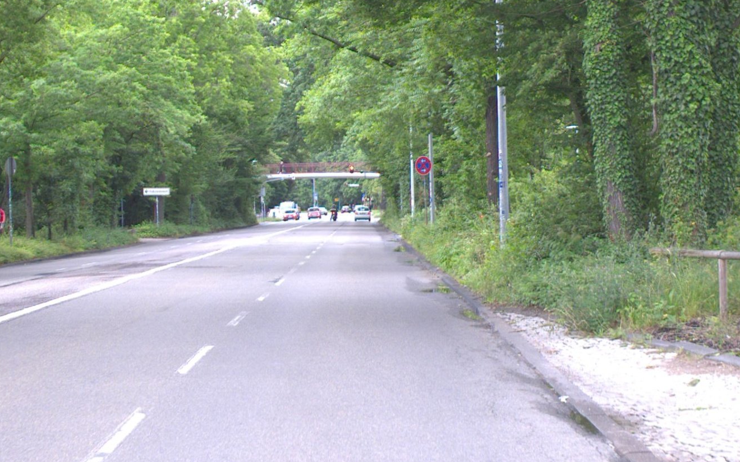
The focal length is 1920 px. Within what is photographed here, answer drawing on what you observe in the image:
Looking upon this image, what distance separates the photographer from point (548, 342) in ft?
62.4

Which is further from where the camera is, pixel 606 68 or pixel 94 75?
pixel 94 75

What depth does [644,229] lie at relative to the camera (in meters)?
22.8

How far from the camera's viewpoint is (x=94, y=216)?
75.8 metres

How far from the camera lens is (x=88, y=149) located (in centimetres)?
7562

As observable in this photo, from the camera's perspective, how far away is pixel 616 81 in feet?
74.5

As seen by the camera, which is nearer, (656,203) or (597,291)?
(597,291)

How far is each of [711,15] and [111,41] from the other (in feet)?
167

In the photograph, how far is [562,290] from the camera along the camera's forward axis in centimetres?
2198

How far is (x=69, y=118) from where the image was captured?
69659 mm

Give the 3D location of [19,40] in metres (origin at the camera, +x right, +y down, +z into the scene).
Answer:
(-8.86, -4.80, 48.56)

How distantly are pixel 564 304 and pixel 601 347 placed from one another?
440cm

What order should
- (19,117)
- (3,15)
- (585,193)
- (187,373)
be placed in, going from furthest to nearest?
(19,117), (3,15), (585,193), (187,373)

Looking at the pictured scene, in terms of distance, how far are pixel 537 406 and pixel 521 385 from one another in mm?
1561

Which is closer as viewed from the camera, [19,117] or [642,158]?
[642,158]

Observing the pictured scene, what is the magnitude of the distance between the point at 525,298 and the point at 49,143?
4806 centimetres

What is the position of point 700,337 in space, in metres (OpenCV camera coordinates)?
(3.04, 0.98, 17.73)

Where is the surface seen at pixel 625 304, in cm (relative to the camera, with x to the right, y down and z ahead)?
(258, 74, 1943)

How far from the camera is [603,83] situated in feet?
81.3

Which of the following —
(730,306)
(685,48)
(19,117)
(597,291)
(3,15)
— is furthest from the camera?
(19,117)

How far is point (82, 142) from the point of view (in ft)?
245

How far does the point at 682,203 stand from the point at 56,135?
159 ft

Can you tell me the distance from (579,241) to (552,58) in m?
2.35
